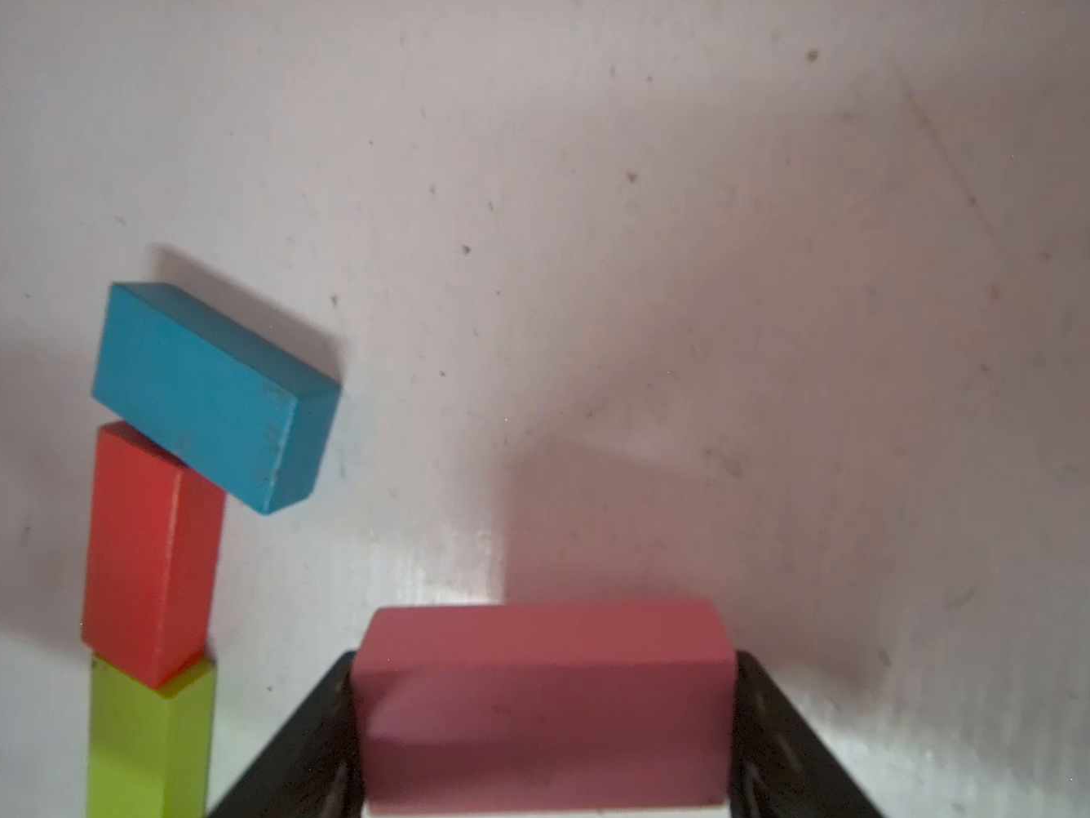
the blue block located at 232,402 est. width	3 centimetres.
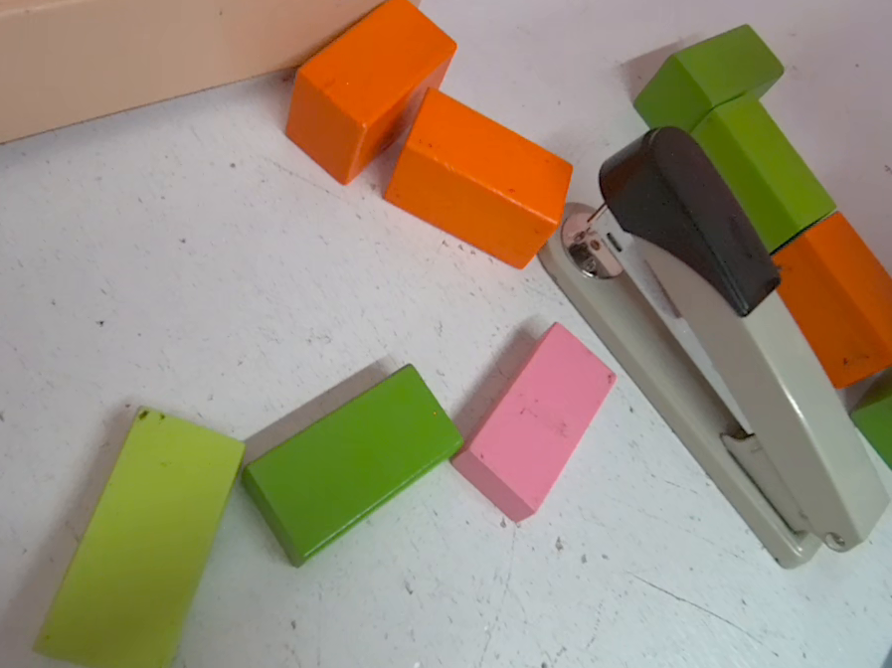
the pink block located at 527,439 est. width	3 centimetres.
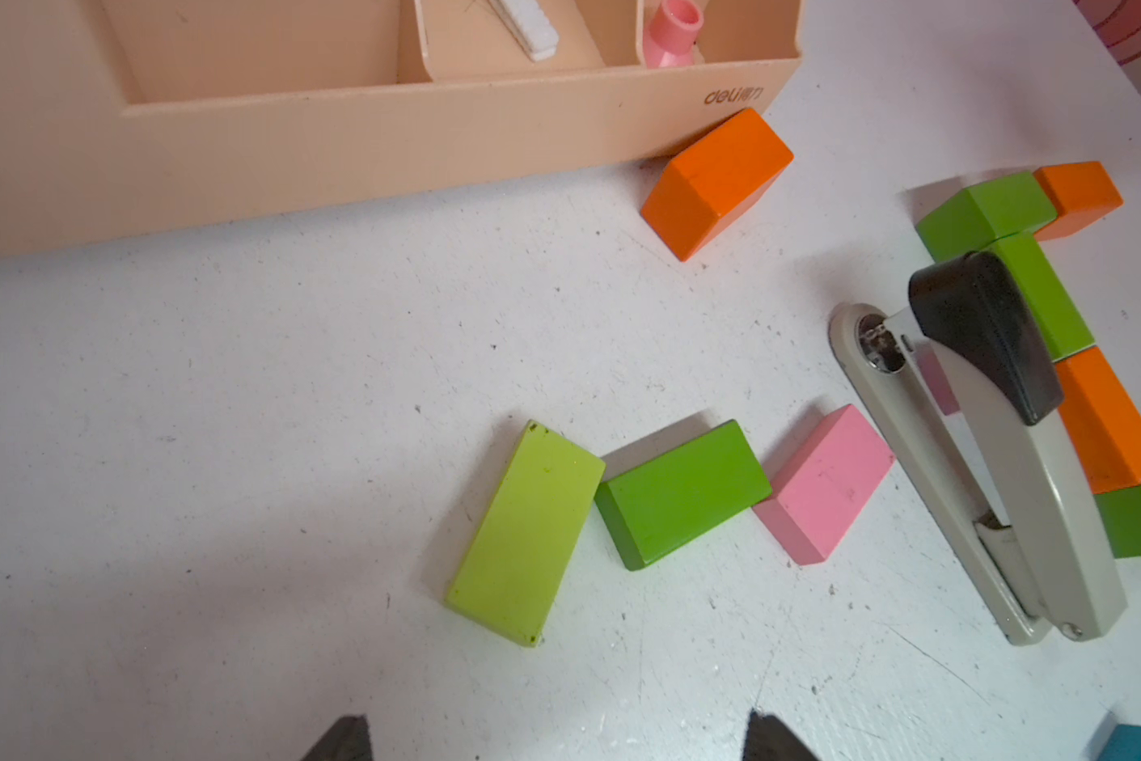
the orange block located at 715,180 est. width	3 centimetres.
